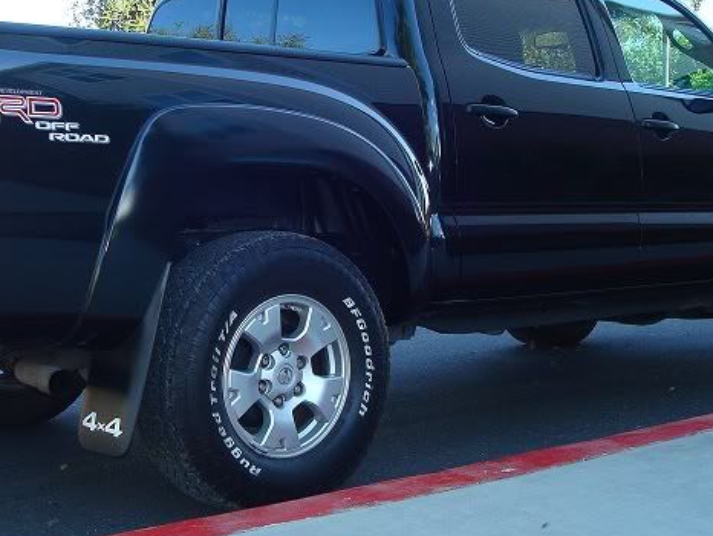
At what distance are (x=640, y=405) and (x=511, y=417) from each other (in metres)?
0.74

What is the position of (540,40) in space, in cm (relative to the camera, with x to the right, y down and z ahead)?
(77, -95, 493)

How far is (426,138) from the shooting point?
426 cm

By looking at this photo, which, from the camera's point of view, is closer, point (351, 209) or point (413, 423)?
point (351, 209)

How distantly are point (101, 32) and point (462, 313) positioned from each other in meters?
1.84

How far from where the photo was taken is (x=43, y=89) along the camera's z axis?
10.6ft

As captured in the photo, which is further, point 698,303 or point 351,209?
point 698,303

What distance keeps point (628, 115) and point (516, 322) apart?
106 cm

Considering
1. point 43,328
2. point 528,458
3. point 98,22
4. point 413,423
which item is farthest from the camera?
point 98,22

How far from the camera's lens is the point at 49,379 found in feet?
13.2

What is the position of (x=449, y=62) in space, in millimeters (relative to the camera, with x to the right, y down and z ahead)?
(346, -770, 4401)

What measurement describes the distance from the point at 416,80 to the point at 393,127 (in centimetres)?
26

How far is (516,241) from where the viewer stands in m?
4.60

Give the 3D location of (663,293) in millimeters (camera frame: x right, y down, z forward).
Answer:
(1416, 116, 5504)

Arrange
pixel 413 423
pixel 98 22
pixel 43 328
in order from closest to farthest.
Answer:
pixel 43 328 → pixel 413 423 → pixel 98 22

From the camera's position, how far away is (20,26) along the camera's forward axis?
10.7 feet

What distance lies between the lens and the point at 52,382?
4.24 m

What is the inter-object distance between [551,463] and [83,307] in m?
1.70

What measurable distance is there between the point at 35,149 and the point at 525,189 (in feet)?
6.86

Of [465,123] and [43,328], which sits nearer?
[43,328]

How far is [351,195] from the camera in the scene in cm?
415

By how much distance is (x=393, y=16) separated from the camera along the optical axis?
14.4ft

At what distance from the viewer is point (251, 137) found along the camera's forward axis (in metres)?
3.68
